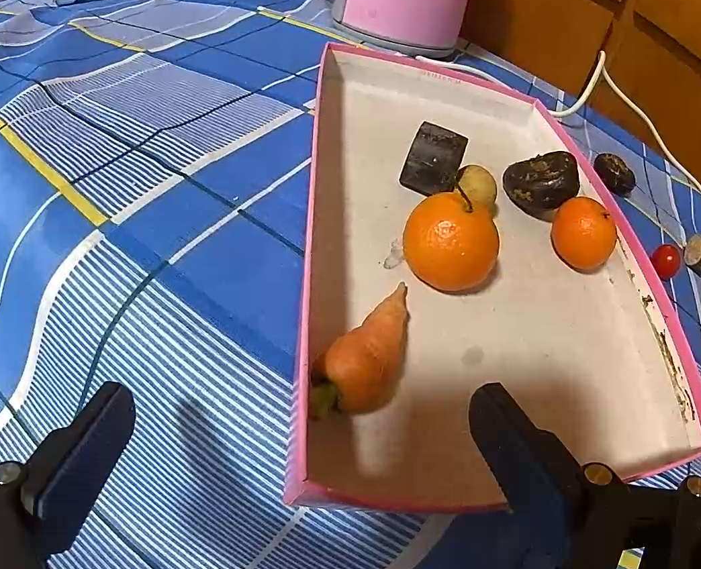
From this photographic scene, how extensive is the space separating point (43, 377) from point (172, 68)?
0.252 metres

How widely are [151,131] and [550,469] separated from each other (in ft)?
0.794

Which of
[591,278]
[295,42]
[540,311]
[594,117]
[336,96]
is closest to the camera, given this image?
[540,311]

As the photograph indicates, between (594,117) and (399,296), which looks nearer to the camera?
(399,296)

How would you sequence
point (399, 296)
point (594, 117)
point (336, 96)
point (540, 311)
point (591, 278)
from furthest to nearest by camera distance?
point (594, 117) > point (336, 96) > point (591, 278) > point (540, 311) > point (399, 296)

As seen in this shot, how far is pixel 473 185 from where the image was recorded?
0.650ft

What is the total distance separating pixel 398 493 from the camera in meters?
0.118

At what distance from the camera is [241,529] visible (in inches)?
4.98

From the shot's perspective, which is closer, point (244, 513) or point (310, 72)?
point (244, 513)

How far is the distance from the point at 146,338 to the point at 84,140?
13.9 centimetres

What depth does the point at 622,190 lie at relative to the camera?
1.013 ft

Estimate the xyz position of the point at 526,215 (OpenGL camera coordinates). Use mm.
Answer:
(107, 40, -232)

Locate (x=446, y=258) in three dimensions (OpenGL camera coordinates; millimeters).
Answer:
(37, 10, -158)

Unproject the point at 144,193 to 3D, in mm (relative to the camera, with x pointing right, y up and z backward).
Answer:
(-96, 43, -174)

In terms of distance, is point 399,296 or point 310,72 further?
point 310,72

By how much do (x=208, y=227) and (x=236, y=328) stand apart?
0.051m

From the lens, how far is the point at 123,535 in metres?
0.124

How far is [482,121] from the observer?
0.307 metres

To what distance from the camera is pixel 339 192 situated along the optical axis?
20.2 centimetres

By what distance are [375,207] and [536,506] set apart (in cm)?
15.8

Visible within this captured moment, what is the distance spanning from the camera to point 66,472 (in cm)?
6.3

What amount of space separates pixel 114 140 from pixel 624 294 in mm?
307

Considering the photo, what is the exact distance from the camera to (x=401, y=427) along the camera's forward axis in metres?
0.133
